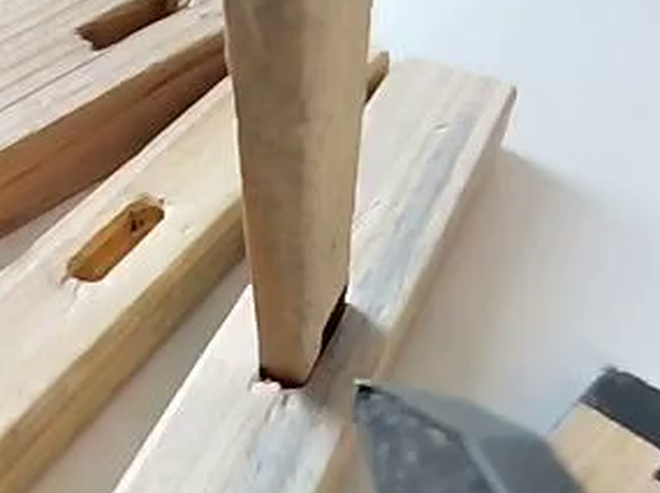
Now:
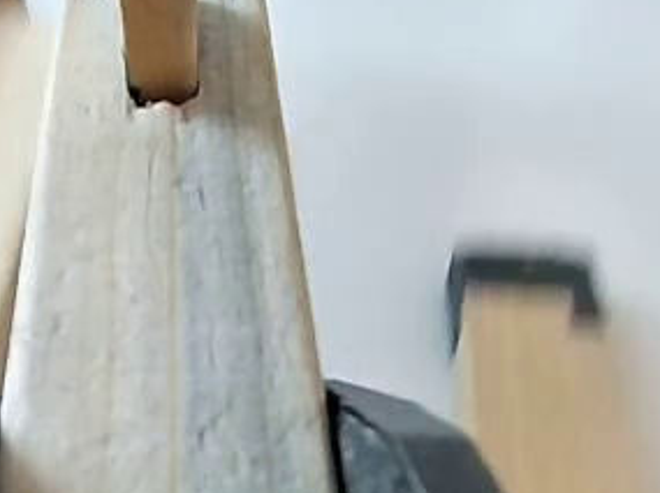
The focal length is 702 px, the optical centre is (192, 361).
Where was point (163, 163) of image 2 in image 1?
moved
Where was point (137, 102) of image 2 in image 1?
moved
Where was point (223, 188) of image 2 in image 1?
moved
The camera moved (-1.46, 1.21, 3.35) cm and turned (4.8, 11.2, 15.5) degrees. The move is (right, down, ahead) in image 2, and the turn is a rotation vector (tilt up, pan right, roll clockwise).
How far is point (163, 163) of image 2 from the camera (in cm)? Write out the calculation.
Same point in image 1: it moved, so can't triangulate
Depth ≈ 10.4 cm
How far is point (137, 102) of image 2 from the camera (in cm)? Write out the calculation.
Same point in image 1: it moved, so can't triangulate
Depth ≈ 11.3 cm
